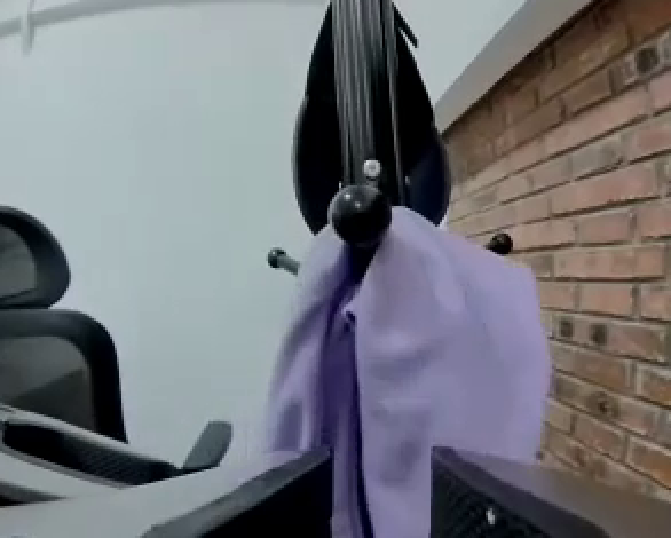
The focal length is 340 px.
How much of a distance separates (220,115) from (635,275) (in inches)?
48.43

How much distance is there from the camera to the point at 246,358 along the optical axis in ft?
3.572

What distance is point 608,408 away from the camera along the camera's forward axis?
43.5cm

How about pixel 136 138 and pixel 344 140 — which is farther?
pixel 136 138

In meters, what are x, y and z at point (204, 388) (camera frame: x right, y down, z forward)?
(-0.434, 0.388, 1.074)

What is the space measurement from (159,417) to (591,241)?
1294 mm

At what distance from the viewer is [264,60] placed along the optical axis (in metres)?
1.154

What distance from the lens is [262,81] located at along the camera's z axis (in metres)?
1.150

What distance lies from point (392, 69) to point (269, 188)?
3.044ft

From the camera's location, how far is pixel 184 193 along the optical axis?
1.096m

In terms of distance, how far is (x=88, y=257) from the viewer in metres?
1.047

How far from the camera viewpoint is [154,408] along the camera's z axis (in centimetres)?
105.4

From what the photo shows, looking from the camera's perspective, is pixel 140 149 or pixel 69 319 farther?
pixel 140 149

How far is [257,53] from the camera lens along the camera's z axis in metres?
1.152

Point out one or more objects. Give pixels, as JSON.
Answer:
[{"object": "garment", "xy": [390, 433]}]

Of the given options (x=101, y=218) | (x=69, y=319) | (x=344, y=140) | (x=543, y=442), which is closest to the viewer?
(x=344, y=140)

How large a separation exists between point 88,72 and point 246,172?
0.762m

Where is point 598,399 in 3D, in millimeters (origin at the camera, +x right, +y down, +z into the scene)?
(436, 217, 458)
